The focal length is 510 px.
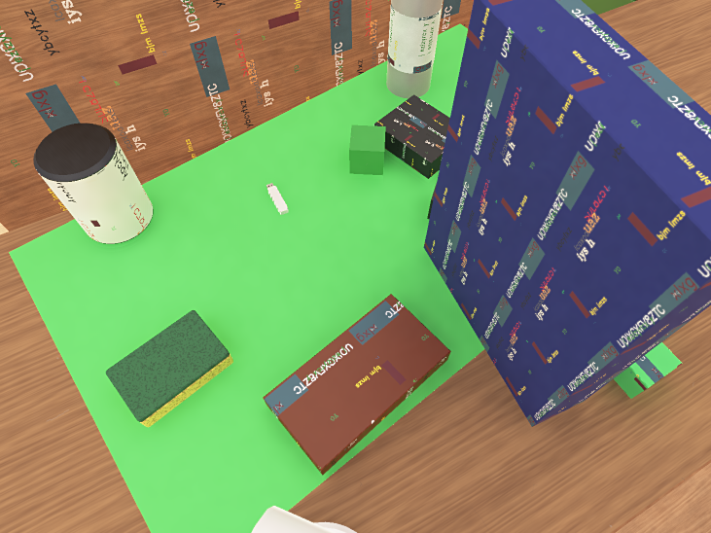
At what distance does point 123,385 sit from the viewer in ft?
1.469

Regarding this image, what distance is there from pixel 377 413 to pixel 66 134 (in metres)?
0.390

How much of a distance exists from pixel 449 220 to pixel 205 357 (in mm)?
254

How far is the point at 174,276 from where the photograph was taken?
532 mm

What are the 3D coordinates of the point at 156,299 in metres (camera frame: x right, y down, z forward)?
(-0.202, 0.033, 0.519)

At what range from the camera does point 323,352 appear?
462 millimetres

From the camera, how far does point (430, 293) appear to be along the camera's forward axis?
1.709 ft

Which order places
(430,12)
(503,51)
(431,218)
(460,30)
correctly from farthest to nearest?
(460,30) → (430,12) → (431,218) → (503,51)

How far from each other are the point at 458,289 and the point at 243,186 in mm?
278

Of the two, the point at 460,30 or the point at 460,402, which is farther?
the point at 460,30

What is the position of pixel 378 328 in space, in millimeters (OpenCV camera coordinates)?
(22, 58, 474)

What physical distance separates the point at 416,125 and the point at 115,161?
1.088 feet

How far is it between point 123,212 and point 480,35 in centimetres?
38.6

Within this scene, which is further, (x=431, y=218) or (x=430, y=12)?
(x=430, y=12)

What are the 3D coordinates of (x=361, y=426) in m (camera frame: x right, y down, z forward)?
(0.005, 0.135, 0.428)

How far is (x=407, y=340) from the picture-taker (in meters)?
0.467

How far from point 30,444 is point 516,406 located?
1.412 feet

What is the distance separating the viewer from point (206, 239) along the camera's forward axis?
55.6 centimetres

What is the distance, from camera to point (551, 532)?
408 mm

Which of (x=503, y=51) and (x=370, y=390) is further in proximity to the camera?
(x=370, y=390)

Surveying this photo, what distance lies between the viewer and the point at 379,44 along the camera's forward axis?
3.307 ft

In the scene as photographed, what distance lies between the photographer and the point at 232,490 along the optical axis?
42.6cm

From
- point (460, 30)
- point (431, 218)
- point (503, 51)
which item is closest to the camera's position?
point (503, 51)
